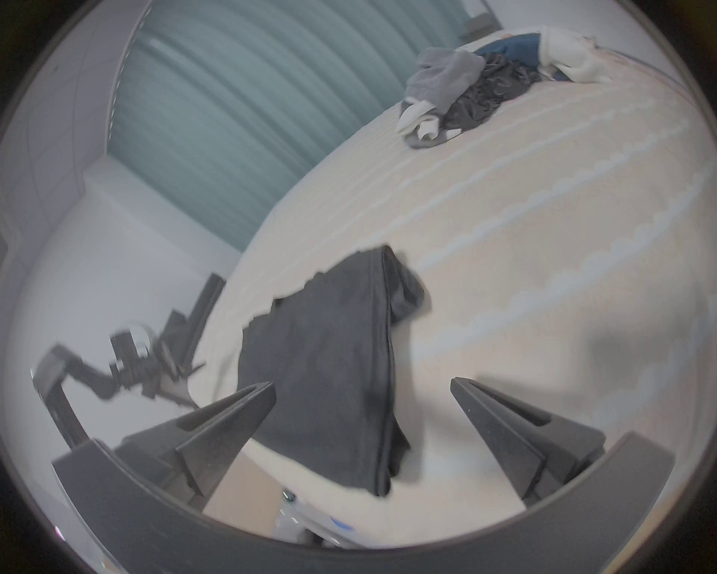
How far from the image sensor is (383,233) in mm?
237

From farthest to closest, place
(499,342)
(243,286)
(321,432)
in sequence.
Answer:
1. (243,286)
2. (321,432)
3. (499,342)

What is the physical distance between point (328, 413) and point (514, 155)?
1.044 ft

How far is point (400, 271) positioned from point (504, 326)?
0.312 ft

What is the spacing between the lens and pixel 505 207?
0.139 meters

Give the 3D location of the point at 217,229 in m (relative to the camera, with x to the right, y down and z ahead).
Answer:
(-1.813, -0.741, 2.098)

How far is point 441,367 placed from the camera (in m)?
0.118

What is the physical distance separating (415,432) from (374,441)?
0.091ft

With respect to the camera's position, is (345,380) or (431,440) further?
(345,380)

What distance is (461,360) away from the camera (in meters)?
0.111

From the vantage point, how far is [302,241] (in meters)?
0.436

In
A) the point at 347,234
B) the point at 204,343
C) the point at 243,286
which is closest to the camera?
the point at 347,234

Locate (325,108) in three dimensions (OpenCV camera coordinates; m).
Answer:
(-0.237, -1.306, 1.098)

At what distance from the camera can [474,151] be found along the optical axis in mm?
200

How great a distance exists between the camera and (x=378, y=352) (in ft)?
0.464

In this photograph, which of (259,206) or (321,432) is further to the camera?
(259,206)

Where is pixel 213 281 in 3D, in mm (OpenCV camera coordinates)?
(-1815, -64, 2093)

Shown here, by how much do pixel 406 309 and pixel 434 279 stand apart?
3.5 cm

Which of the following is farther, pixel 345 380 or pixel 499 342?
pixel 345 380

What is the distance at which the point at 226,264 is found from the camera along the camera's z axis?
7.358 feet

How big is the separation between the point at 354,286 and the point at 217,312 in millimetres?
966

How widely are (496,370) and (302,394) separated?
0.162m

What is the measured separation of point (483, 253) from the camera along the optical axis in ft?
0.448
